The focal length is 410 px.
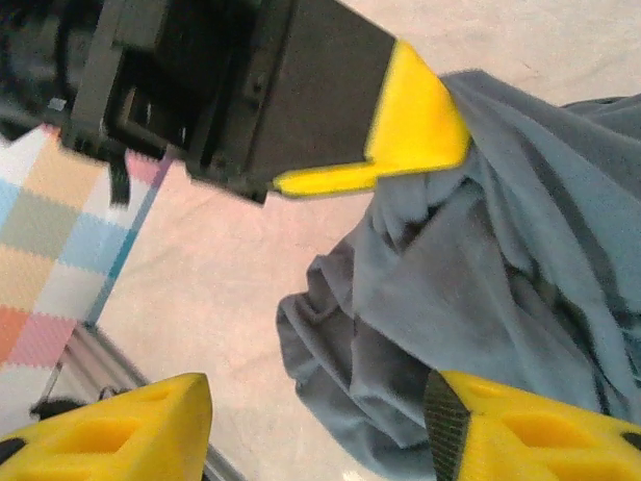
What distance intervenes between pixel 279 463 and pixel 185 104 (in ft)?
1.12

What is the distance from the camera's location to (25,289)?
0.61 metres

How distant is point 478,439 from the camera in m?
0.07

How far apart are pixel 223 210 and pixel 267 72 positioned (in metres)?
0.44

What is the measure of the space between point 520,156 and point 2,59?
17.0 centimetres

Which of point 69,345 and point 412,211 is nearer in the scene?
point 412,211

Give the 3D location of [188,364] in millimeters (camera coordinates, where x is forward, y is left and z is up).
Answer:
(481, 157, -148)

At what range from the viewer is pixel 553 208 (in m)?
0.13

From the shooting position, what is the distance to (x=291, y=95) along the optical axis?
117 millimetres

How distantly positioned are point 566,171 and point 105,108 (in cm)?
13.2

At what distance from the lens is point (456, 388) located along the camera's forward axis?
0.08m

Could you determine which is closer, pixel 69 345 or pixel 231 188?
pixel 231 188

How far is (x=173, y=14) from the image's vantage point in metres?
0.10

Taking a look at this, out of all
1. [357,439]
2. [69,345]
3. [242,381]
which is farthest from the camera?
[69,345]

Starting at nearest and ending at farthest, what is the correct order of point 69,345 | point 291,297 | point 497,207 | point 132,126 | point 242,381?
point 132,126 → point 497,207 → point 291,297 → point 242,381 → point 69,345

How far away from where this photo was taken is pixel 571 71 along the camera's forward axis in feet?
1.10

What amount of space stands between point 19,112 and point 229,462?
0.37 meters

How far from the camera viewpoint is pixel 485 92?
13.1 cm

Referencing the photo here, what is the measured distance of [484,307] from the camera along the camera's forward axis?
0.478 ft

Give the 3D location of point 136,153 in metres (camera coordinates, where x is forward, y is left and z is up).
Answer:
(0.118, 0.054, 0.025)

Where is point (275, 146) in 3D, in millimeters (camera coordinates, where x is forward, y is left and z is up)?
(117, 13, 27)

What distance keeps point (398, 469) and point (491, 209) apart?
0.759ft

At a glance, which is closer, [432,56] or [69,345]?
[432,56]
